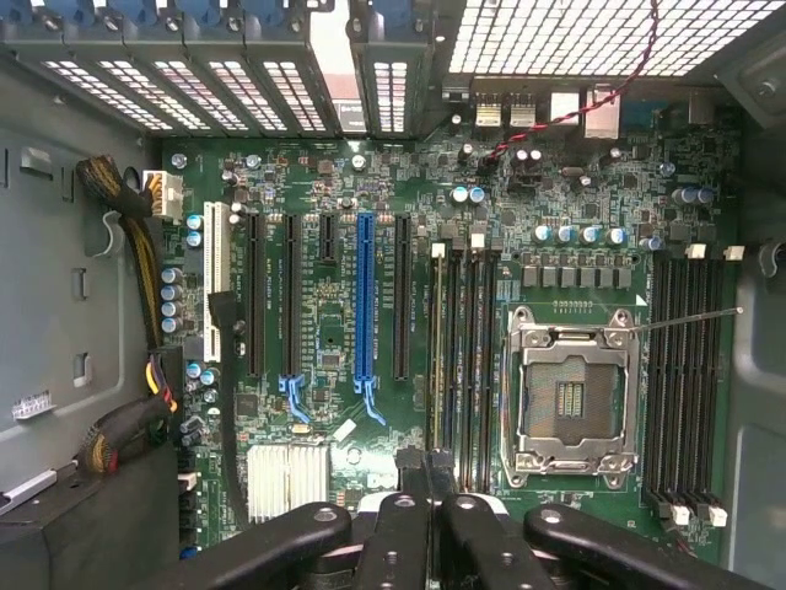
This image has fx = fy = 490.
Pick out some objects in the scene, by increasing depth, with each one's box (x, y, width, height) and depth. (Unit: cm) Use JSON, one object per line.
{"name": "black cable bundle", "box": [76, 155, 86, 195], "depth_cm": 20.3}
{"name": "black cable bundle", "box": [77, 396, 94, 77], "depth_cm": 21.0}
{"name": "black expansion slot", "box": [442, 240, 23, 210], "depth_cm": 25.5}
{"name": "black expansion slot", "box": [477, 238, 25, 255], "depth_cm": 25.7}
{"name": "black expansion slot", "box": [459, 250, 21, 240], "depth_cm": 26.2}
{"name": "black expansion slot", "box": [246, 213, 21, 164], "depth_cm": 26.3}
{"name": "black expansion slot", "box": [319, 213, 20, 51], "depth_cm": 26.3}
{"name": "blue expansion slot", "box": [354, 213, 32, 212], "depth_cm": 26.3}
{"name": "black expansion slot", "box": [393, 214, 20, 167], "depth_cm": 26.4}
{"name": "silver heatsink", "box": [247, 445, 82, 77], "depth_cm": 27.0}
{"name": "black expansion slot", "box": [281, 214, 21, 163], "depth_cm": 27.1}
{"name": "black expansion slot", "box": [642, 256, 83, 264], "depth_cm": 27.2}
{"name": "silver CPU socket", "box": [500, 306, 140, 183], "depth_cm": 27.3}
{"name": "green motherboard", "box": [163, 112, 576, 436], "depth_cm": 27.3}

